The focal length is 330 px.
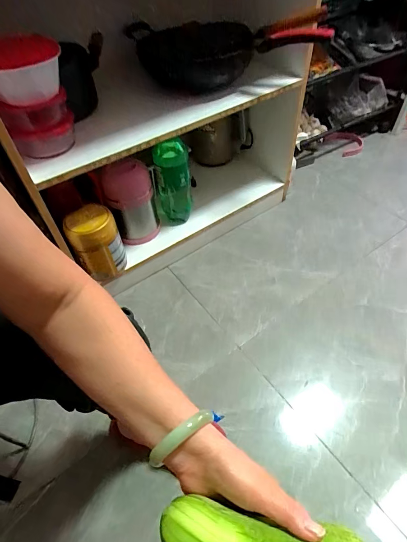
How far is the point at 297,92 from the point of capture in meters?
0.924

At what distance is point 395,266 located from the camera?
1.032 m

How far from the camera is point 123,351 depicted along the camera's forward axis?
0.332m

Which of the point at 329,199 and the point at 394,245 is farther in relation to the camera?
the point at 329,199

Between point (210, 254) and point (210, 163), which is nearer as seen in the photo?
point (210, 254)

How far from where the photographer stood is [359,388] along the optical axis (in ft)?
2.630

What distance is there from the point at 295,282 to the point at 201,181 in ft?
2.107

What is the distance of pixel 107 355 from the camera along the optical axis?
32.9 cm

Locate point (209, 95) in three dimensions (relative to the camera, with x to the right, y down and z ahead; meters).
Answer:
(0.017, -0.487, 0.904)

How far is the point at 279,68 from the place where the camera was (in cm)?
93.6

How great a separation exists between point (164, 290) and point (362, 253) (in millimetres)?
660

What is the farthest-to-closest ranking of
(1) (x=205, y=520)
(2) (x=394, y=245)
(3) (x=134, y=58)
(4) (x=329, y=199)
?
(4) (x=329, y=199) → (2) (x=394, y=245) → (3) (x=134, y=58) → (1) (x=205, y=520)

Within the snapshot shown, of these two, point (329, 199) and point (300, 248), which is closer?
point (300, 248)

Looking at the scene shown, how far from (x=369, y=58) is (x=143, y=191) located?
96.5cm

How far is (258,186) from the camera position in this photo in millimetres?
1172

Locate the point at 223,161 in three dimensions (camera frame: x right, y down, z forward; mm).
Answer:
(77, -433, 1281)

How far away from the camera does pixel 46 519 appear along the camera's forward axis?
2.233 ft

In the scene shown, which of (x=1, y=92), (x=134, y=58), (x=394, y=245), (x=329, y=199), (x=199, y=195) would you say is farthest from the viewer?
(x=199, y=195)

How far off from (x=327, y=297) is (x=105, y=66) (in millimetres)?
940

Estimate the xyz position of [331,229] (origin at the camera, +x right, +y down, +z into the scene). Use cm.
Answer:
(44.1, -14.2, 111.9)

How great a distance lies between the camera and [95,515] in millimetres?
661

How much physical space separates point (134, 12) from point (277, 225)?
75.8 centimetres

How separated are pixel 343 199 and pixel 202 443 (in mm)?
1120
